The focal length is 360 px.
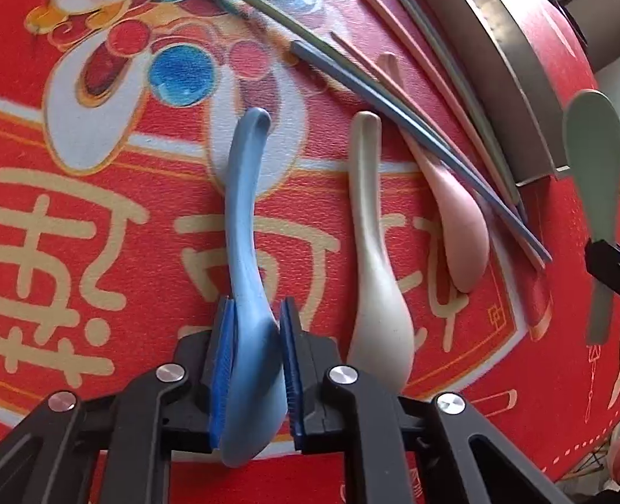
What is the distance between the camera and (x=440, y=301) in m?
0.190

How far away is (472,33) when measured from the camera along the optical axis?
0.224m

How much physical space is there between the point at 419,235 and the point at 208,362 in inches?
5.49

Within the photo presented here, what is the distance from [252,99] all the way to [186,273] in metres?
0.090

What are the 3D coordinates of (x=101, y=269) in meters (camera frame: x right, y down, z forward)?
(-0.081, 0.009, 0.123)

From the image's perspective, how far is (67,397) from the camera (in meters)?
0.064

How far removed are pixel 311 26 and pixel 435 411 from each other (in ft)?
0.688

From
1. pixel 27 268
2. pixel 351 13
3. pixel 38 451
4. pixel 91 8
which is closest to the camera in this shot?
pixel 38 451

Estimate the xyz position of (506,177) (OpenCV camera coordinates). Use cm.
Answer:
(14.6, -5.0, 23.0)

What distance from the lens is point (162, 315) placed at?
0.428ft

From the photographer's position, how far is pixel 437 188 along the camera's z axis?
7.39 inches

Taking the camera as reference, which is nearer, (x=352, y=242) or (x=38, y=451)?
(x=38, y=451)

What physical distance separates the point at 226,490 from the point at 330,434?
94 millimetres

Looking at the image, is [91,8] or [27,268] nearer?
[27,268]

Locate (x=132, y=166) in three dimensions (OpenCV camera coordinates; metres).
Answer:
(-0.074, -0.035, 0.133)

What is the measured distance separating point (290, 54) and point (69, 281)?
0.529ft

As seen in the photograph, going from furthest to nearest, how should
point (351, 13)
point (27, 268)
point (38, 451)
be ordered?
point (351, 13), point (27, 268), point (38, 451)

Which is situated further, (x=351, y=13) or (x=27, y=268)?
(x=351, y=13)

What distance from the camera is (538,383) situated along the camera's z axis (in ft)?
0.740

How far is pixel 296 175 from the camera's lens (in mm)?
165

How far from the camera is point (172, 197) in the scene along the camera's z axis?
139 millimetres

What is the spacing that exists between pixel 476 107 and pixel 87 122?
25.2cm

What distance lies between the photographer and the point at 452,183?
0.620 ft
